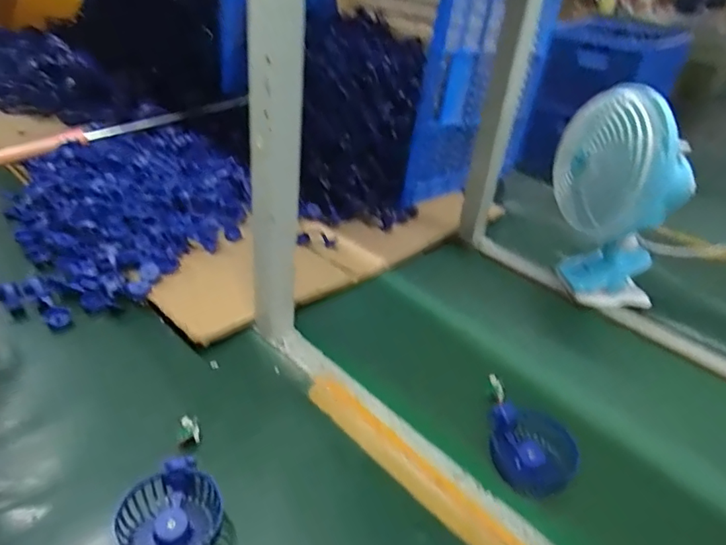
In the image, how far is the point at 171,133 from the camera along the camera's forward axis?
1063 millimetres

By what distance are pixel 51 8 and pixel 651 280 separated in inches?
79.90

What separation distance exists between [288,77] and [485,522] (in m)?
0.465

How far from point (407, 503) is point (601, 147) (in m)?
0.508

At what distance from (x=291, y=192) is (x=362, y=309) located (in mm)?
257

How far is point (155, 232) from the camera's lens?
782 mm

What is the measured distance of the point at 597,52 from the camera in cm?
235.8

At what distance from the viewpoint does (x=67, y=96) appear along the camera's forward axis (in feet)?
4.088

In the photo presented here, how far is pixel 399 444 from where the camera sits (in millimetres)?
560

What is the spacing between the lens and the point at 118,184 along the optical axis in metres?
0.867

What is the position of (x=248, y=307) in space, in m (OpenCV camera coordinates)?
(-0.151, 0.046, 0.690)

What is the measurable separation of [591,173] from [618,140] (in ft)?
0.175

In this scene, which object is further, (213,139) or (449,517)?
(213,139)

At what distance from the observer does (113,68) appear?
125.4 cm

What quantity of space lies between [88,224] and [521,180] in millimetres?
841

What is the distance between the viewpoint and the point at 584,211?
2.348 feet

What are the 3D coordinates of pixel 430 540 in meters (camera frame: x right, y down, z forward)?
(0.062, 0.246, 0.483)

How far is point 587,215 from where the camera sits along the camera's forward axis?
2.334 ft

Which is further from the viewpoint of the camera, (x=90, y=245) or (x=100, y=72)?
(x=100, y=72)

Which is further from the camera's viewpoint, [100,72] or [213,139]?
[100,72]

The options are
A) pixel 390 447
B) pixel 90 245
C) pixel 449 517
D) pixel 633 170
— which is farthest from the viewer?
pixel 90 245

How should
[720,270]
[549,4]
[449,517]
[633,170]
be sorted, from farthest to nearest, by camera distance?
[549,4], [720,270], [633,170], [449,517]

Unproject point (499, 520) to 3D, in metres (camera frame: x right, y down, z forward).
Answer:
(0.130, 0.236, 0.500)
